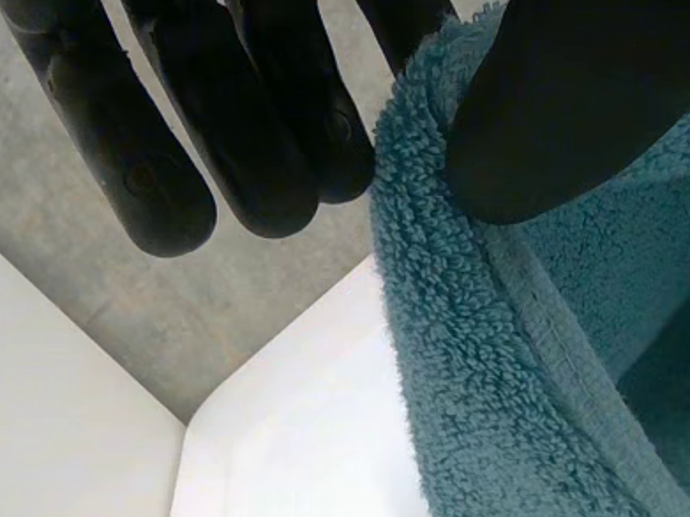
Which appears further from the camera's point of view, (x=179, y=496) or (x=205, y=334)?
(x=205, y=334)

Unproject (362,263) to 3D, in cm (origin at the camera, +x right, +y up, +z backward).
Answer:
(1.8, -0.5, -70.3)

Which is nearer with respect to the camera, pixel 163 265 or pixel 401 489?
pixel 401 489

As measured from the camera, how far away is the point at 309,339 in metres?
0.639

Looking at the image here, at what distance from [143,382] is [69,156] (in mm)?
235

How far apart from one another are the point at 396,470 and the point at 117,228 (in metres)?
0.402

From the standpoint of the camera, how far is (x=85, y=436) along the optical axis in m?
0.549

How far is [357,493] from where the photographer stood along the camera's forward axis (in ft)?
1.304

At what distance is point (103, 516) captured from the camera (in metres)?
0.495

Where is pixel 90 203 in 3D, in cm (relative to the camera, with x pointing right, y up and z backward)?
(-24.2, 5.2, -66.0)

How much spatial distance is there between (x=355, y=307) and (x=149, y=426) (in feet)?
0.723

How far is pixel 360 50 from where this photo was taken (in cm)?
65.3

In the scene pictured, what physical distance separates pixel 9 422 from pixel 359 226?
1.178 ft

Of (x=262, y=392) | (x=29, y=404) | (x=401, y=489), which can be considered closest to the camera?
(x=401, y=489)

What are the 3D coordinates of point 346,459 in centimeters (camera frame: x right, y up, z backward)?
(0.1, -12.6, -43.6)

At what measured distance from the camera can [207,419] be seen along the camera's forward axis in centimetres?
66.3

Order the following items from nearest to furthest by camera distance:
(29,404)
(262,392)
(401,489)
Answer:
(401,489)
(29,404)
(262,392)

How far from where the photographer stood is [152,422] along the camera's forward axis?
0.652m

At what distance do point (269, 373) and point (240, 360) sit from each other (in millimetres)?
81

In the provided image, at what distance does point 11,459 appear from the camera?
0.463 metres

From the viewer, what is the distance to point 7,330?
1.862 feet

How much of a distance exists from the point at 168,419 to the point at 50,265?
0.188 meters
